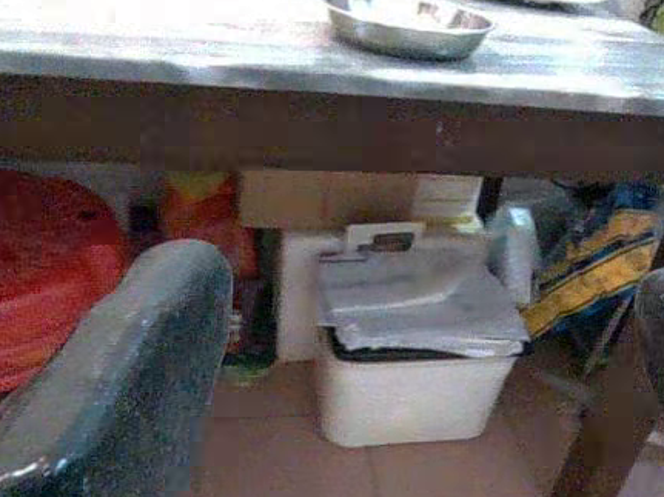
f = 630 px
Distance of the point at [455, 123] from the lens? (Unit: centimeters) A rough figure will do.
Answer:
Looks like 53 cm.
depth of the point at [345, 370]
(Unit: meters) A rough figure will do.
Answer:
0.95 m, roughly.
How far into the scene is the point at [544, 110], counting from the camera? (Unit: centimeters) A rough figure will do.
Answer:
The camera is 52 cm from the point at [544, 110].
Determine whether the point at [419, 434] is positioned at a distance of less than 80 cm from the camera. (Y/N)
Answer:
N.
